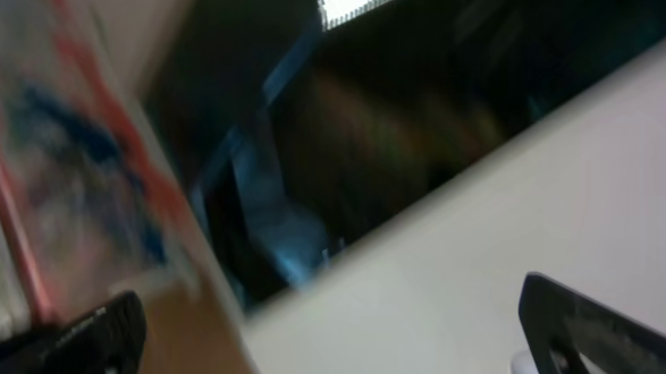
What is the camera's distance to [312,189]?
34.52 inches

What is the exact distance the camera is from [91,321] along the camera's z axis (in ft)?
0.244

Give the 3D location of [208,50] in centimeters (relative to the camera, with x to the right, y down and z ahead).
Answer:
(-32.3, -35.3, 93.3)

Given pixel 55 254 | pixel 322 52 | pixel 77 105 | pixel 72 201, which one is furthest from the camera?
pixel 77 105

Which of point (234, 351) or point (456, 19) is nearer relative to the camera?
point (456, 19)

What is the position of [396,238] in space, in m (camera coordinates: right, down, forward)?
(0.122, 0.099, 0.716)

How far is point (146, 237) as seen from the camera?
1.061 metres

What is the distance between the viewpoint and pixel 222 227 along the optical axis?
106.7cm

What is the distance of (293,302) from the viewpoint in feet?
2.959

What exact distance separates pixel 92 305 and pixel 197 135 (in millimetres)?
522

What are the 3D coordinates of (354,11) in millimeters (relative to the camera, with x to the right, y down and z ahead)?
(42, -347, 722)

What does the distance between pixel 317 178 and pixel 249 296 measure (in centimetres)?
43.1

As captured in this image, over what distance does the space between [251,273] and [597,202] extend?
0.815 m

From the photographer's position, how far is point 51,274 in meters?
0.911

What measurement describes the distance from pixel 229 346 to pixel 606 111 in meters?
1.010

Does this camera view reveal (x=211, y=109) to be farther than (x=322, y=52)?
Yes

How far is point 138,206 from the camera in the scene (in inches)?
42.91

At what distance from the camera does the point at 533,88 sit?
23.53 inches

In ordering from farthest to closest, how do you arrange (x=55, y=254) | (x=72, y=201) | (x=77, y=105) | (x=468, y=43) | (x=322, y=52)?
(x=77, y=105)
(x=72, y=201)
(x=55, y=254)
(x=322, y=52)
(x=468, y=43)

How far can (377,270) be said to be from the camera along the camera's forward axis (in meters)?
0.753

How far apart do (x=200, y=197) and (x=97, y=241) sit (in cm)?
30.0

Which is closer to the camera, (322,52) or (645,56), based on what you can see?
(645,56)

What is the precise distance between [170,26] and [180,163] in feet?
1.284
